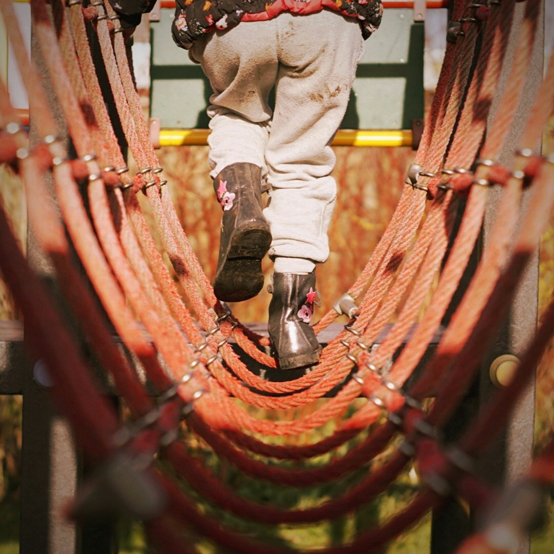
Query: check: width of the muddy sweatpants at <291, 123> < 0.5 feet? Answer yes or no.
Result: No.
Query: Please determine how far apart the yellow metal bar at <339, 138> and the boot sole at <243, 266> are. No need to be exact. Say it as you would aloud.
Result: Two feet.
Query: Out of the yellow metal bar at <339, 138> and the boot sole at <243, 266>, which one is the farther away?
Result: The yellow metal bar.
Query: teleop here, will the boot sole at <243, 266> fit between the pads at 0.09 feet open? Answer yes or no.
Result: No.
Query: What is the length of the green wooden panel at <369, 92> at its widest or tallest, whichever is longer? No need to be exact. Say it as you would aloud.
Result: Two feet.
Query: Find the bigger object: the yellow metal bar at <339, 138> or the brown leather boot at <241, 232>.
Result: The yellow metal bar.
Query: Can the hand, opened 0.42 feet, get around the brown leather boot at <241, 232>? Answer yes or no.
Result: Yes.
